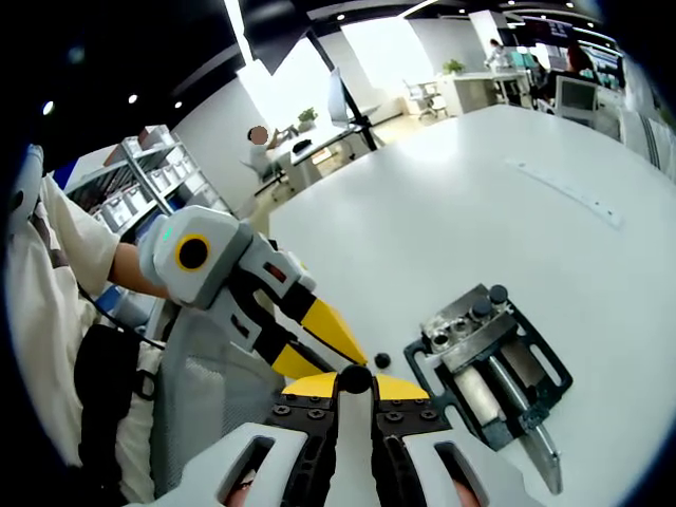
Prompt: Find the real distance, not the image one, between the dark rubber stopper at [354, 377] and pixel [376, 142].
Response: ~95.5 inches

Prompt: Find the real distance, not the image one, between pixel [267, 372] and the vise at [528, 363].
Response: ~14.3 inches

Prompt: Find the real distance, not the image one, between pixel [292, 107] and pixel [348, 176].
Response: ~153.5 inches

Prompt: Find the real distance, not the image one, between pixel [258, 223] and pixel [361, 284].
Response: ~119.9 inches

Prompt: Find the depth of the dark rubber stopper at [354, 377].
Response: ~4.6 inches

